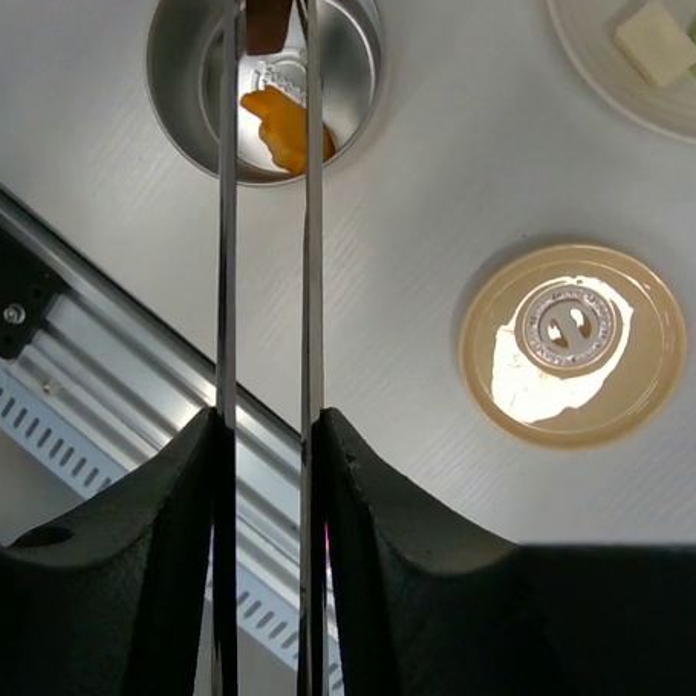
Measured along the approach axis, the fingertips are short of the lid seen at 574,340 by 12.4 cm.
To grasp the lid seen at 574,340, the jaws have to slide right.
